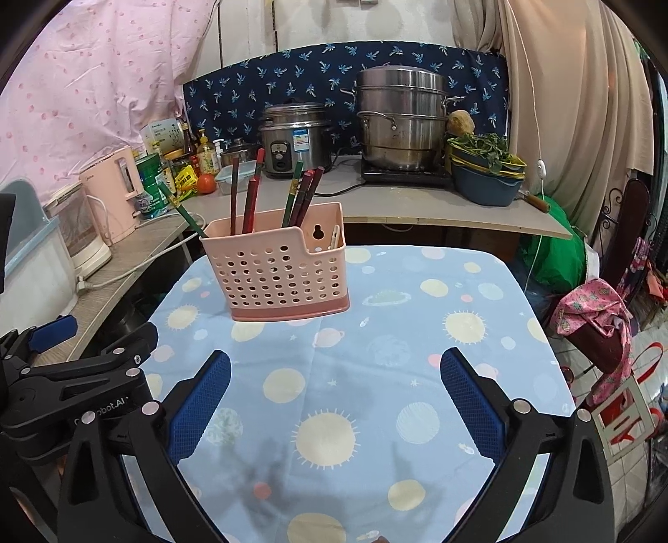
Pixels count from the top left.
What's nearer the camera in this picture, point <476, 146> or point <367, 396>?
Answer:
point <367, 396>
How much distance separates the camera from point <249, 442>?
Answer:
~23.0 cm
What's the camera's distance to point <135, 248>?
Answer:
~48.4 cm
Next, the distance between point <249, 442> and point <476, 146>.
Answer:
~77.0 cm
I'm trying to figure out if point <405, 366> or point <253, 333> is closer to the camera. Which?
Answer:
point <405, 366>
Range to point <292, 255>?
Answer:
~31.4 cm
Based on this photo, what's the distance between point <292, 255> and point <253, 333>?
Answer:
~13.4 cm
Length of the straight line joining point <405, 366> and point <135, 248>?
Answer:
~62.7 cm
